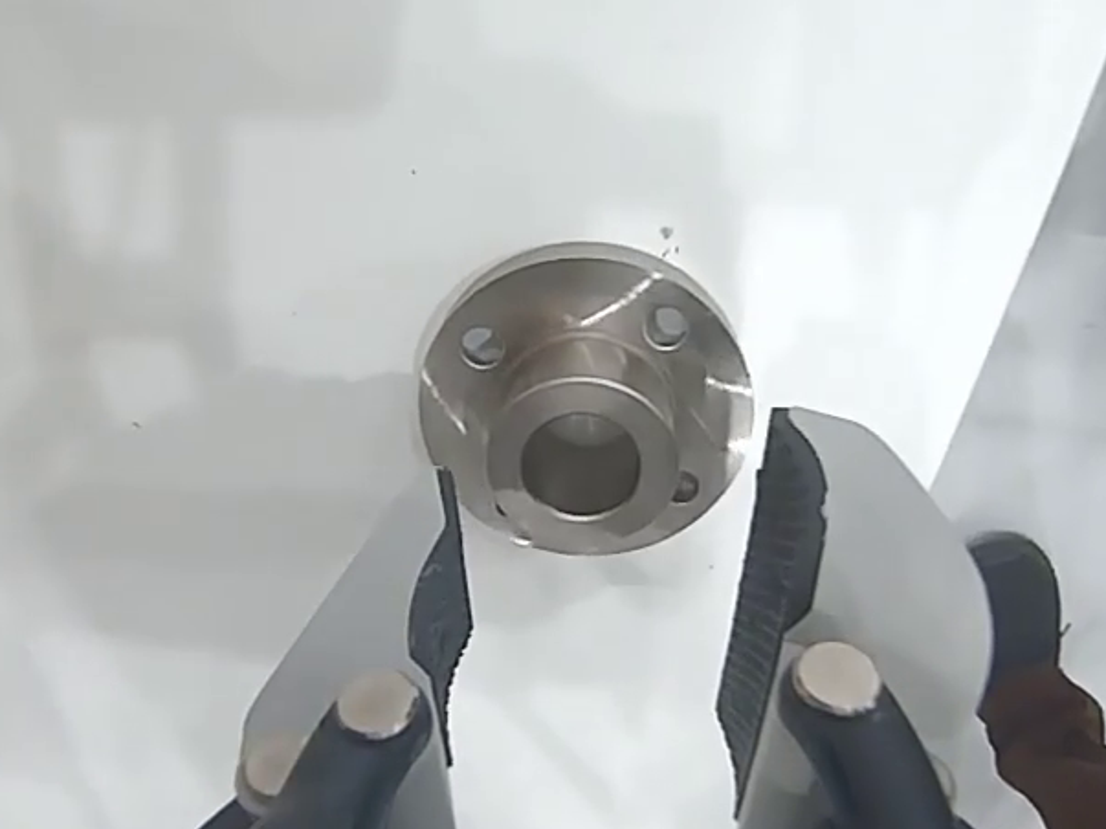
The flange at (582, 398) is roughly 6 centimetres across.
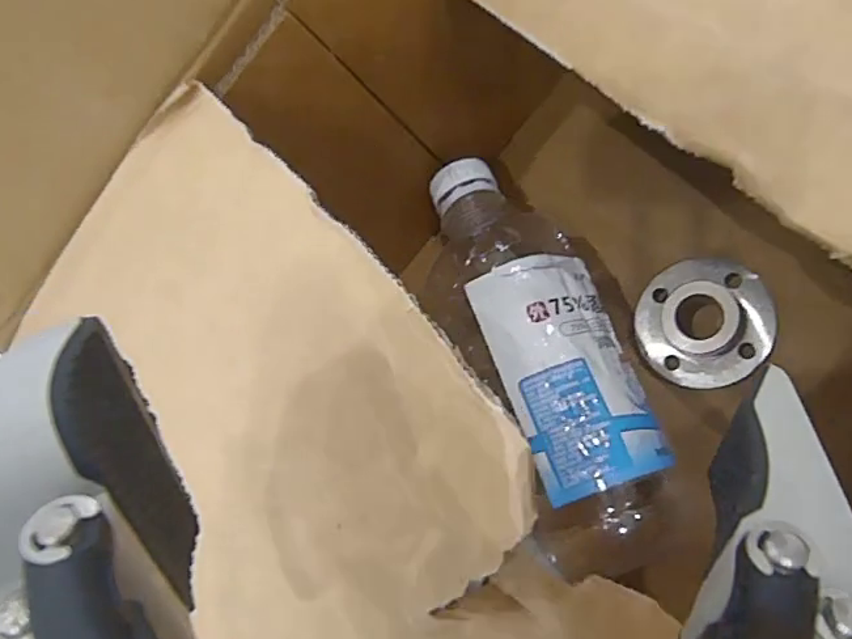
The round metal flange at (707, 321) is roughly 6 centimetres across.
